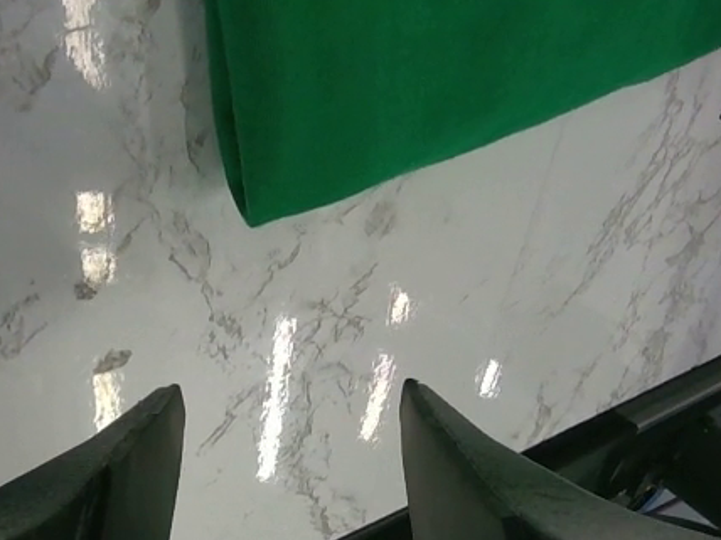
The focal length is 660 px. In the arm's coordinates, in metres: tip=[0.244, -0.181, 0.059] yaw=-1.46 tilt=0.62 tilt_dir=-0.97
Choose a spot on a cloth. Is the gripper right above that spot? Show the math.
Cloth: at (384, 41)
Where the gripper would land: (191, 295)
Error right in the picture ≈ 0.047 m
Error up in the picture ≈ 0.065 m
Picture right, in the arm's axes = (cos(yaw), sin(yaw)) = (cos(-1.46), sin(-1.46)) = (0.111, -0.994)
Picture up, in the arm's axes = (-sin(yaw), cos(yaw)) = (0.994, 0.111)
Move = error right · picture right + error up · picture up = 0.047 · (0.111, -0.994) + 0.065 · (0.994, 0.111) = (0.070, -0.040) m
New position = tip + move = (0.244, -0.181) + (0.070, -0.040) = (0.314, -0.221) m
Length of the move = √(0.070² + (-0.040)²) = 0.081 m
Lined up (within 0.02 m)? 0.081 ≥ 0.02, so no
